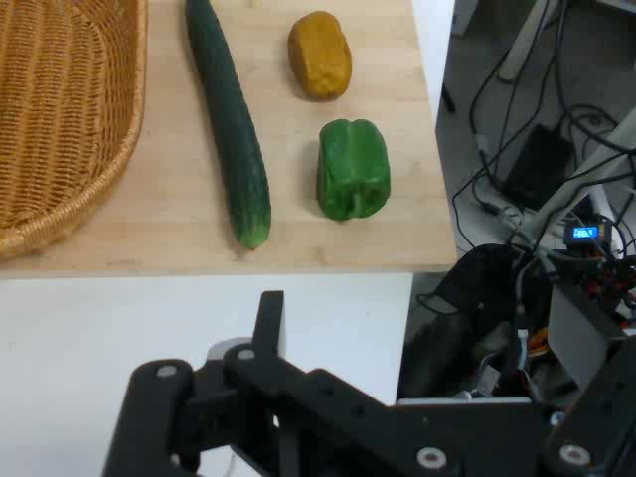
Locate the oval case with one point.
This image doesn't seem to have an oval case in it.
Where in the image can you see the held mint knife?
I'd need a view that shows the held mint knife, and this one doesn't.
